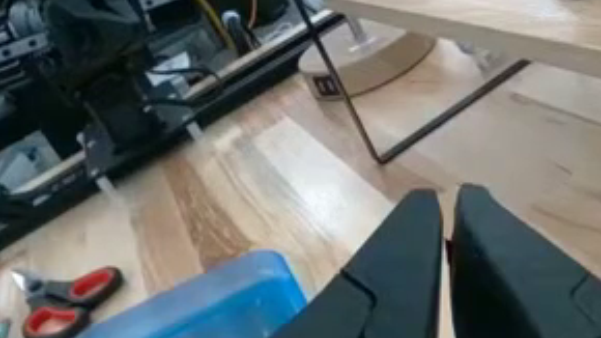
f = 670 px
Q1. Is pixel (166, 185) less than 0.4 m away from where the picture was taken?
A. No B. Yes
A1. A

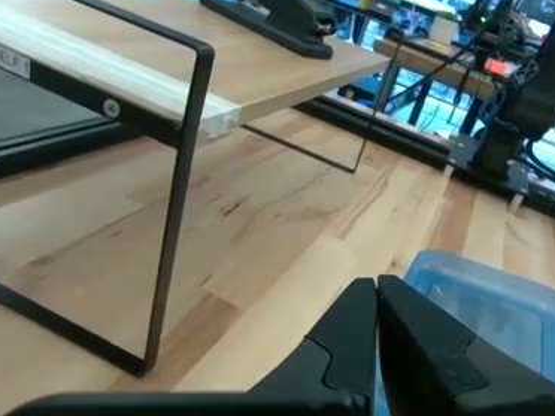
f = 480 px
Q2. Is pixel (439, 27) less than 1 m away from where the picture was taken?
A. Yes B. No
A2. B

